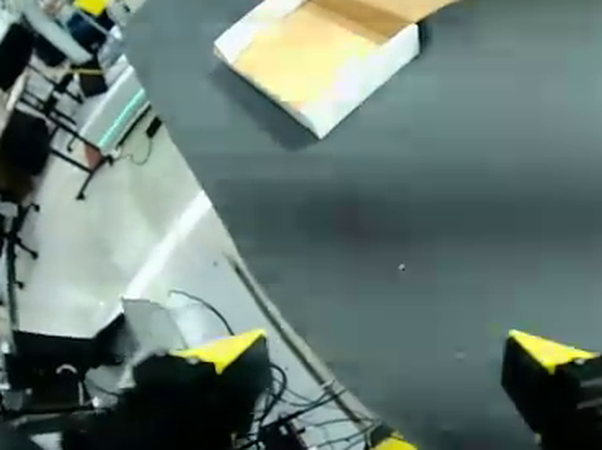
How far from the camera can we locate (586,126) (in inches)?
8.79

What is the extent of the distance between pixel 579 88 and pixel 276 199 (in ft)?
1.067

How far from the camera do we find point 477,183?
256mm

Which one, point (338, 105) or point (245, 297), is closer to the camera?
point (338, 105)

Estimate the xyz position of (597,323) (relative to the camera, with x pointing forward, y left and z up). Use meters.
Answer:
(0.186, -0.227, -0.085)

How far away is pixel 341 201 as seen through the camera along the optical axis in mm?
300

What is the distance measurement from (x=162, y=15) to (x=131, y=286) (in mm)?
1217

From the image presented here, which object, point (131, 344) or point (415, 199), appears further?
point (131, 344)

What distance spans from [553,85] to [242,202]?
0.336 meters

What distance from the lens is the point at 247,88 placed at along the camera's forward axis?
1.276ft

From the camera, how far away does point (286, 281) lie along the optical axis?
11.92 inches

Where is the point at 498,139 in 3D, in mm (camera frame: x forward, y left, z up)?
(257, -171, 76)

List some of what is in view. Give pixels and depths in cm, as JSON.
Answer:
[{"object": "box", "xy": [318, 51], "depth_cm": 35.8}]

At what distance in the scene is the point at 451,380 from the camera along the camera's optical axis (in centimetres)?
22.7

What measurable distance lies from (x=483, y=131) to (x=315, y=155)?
0.159m

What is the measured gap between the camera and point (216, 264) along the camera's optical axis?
115.0 centimetres

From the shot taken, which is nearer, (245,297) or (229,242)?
(245,297)

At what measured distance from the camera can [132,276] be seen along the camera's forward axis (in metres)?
1.447
